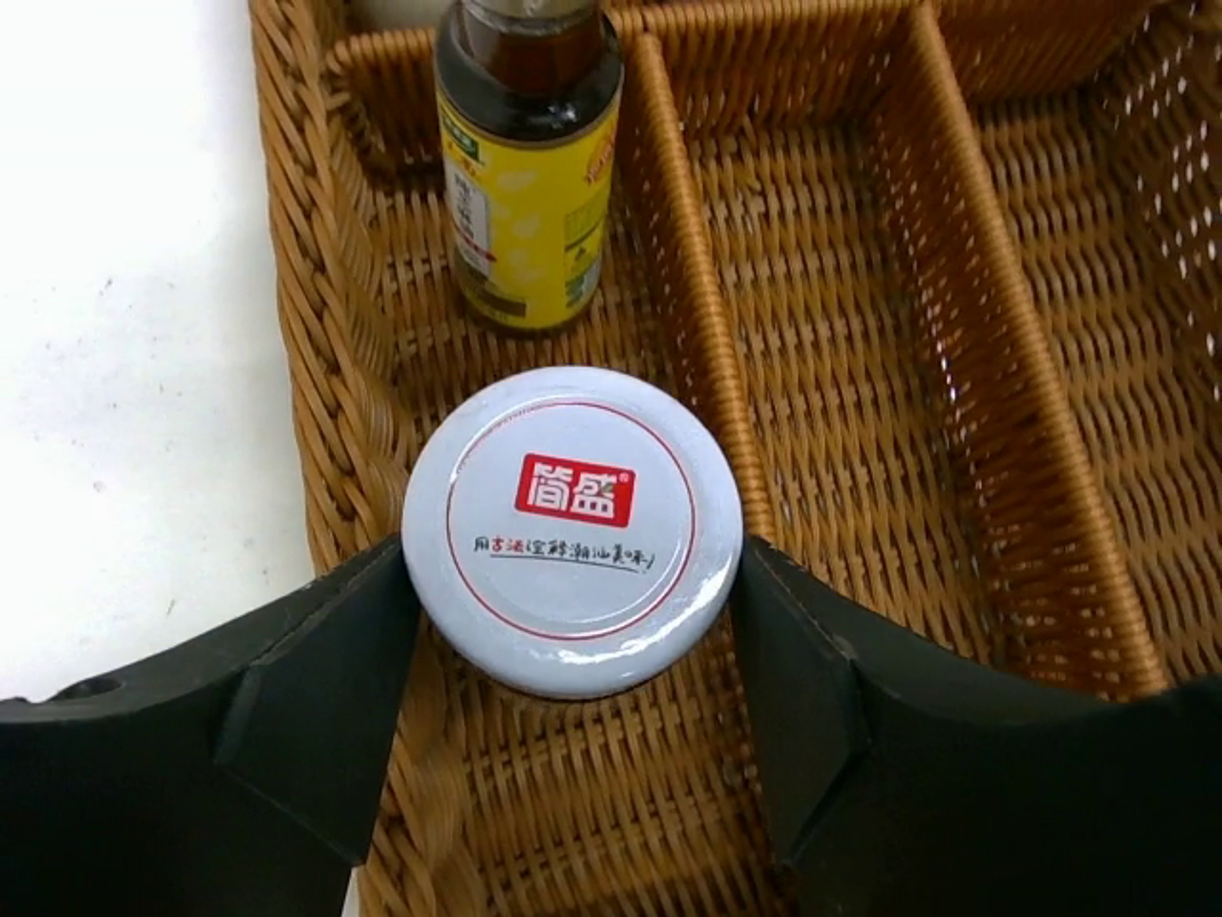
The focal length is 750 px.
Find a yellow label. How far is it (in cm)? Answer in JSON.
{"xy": [527, 201], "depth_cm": 16.2}
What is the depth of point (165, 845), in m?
0.063
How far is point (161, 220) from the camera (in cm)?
25.0
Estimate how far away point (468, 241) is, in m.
0.188
